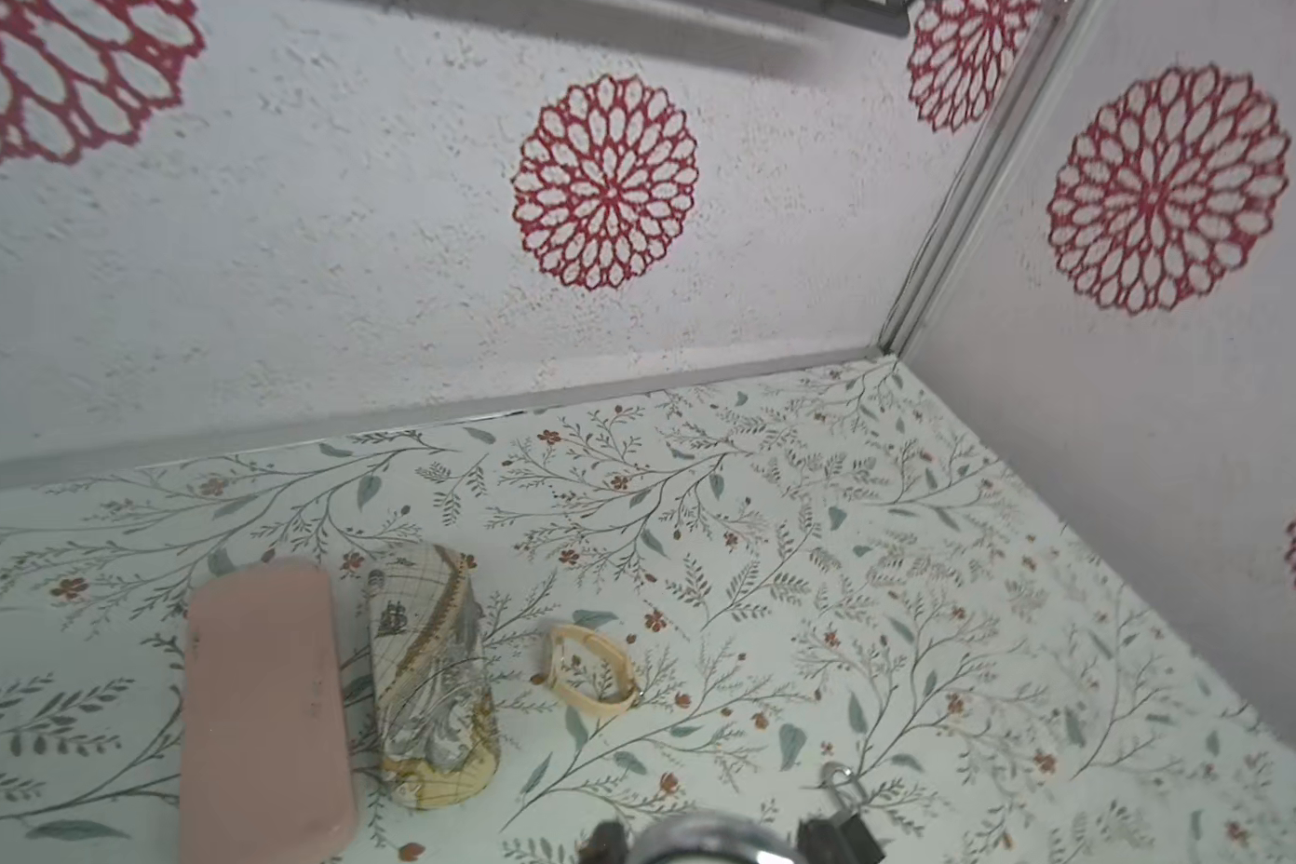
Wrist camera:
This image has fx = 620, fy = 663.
Is the pink case located at column 264, row 721 neither left of the centre nor in the exact middle of the photo? No.
Would cropping away the right half of the photo leave the patterned case located at column 434, row 671 in it? Yes.
